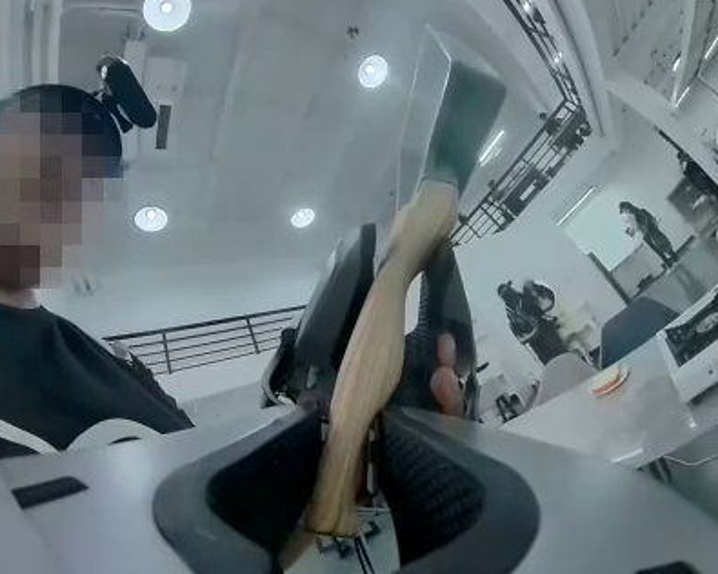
Okay, the surface at <242, 326> versus the surface at <179, 122>: which one's closer to the camera? -> The surface at <179, 122>.
Let me know the depth of the surface at <199, 335>. -> About 395 centimeters.
Camera-to-surface at <131, 318> range? -> About 353 centimeters.
distance from camera to the surface at <266, 53>? -> About 308 centimeters.
please estimate depth for the surface at <299, 258> -> About 619 centimeters.
